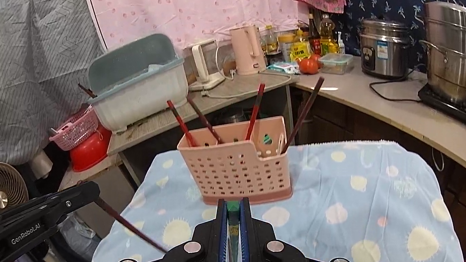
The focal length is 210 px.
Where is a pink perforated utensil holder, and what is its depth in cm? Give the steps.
Pixel: (239, 168)
Edge pixels: (190, 171), (287, 157)
Span in the image = sqrt((287 - 190)^2 + (171 - 157)^2) = 98 px
Actual span ≈ 18.0 cm
Distance from the camera = focal length * actual span / span in the image = 210 * 18.0 / 98 = 38.6 cm
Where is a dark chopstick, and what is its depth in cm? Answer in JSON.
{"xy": [195, 108], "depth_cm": 38.7}
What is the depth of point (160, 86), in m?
0.729
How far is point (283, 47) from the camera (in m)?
1.036
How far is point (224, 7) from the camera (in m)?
0.911
